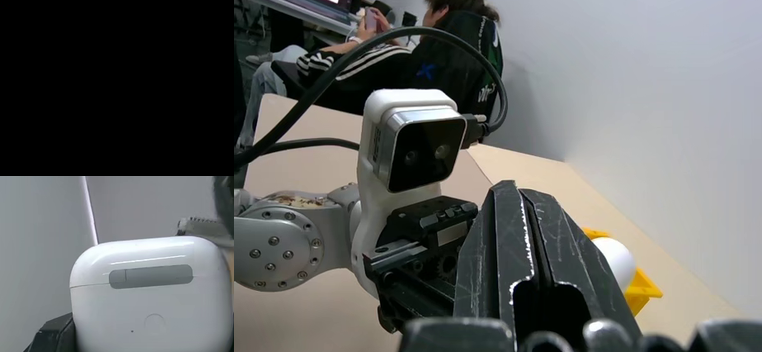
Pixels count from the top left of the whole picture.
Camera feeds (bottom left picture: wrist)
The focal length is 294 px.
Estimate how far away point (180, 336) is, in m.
0.085
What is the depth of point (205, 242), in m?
0.085
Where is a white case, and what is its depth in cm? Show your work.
Position in the image: (153, 306)
Edge pixels: (72, 313), (231, 301)
Span in pixels = √((231 - 72)² + (313 - 301)²) = 159 px
Actual span ≈ 4.7 cm
Distance from the camera = focal length × actual span / span in pixels = 294 × 4.7 / 159 = 8.7 cm
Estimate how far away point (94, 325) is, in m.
0.087
